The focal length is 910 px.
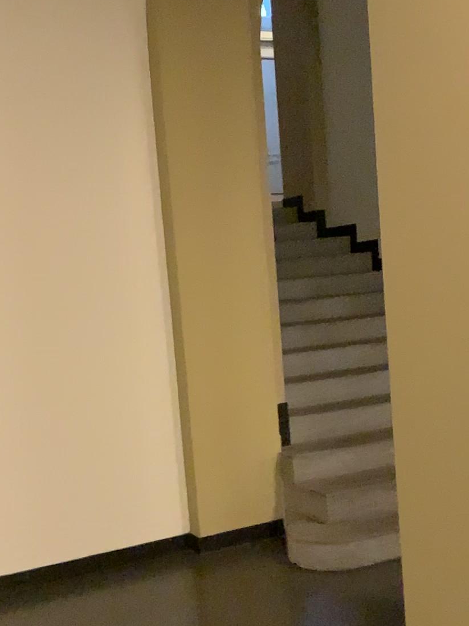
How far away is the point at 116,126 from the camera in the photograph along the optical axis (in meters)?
4.76

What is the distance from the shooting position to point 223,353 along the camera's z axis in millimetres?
4925

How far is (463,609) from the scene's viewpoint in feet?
9.13

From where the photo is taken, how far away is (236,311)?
16.3ft

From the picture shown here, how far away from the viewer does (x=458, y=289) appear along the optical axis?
271cm

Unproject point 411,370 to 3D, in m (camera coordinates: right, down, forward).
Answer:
(0.57, 0.19, 2.93)

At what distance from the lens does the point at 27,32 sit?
4533 mm

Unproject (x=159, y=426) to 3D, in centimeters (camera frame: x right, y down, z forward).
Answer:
(-40, 61, 486)

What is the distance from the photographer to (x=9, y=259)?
449cm

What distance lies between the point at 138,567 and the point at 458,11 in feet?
10.4

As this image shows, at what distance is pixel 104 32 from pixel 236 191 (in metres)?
1.05

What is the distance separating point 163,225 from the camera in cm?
483

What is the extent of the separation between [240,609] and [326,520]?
0.81m

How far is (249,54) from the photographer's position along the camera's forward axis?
4940 mm

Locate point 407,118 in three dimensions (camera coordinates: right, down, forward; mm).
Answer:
(527, -592, 2821)
